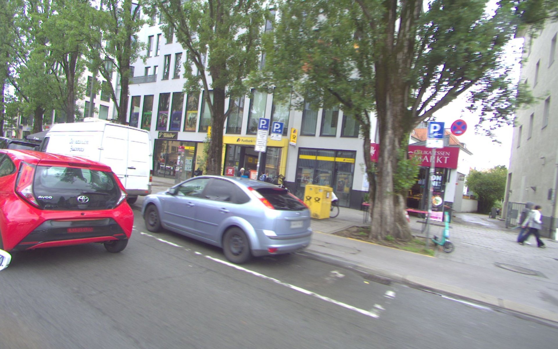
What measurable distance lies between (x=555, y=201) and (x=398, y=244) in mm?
12559

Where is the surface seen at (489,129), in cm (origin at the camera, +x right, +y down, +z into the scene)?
(572, -139, 786)

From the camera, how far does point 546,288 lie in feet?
18.3

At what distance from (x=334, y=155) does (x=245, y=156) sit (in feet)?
27.3

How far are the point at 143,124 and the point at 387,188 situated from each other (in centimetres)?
2789

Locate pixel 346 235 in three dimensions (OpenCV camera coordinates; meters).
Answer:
(2.07, 1.60, 9.00)

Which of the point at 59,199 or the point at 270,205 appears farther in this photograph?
the point at 270,205

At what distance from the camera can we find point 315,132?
63.7ft

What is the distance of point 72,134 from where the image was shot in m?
9.24

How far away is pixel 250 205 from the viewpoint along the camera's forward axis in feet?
16.4

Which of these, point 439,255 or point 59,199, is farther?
point 439,255

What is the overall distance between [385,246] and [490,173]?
40908 millimetres

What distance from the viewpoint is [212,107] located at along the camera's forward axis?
12893 mm

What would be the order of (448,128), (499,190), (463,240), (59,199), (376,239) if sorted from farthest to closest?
1. (499,190)
2. (463,240)
3. (376,239)
4. (448,128)
5. (59,199)

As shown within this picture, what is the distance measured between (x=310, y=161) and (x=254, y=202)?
16.4 meters

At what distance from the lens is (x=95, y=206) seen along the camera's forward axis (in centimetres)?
388

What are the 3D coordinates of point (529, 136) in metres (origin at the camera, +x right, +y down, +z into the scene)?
(19.18, -3.37, 22.11)

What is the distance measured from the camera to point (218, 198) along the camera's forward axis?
5.81m

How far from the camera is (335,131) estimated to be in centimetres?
2057

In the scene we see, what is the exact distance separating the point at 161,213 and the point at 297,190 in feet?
50.1

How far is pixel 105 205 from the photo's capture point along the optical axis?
4046 millimetres

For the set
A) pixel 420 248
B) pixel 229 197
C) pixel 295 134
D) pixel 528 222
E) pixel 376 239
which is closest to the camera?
pixel 229 197

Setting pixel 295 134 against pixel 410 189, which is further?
pixel 295 134
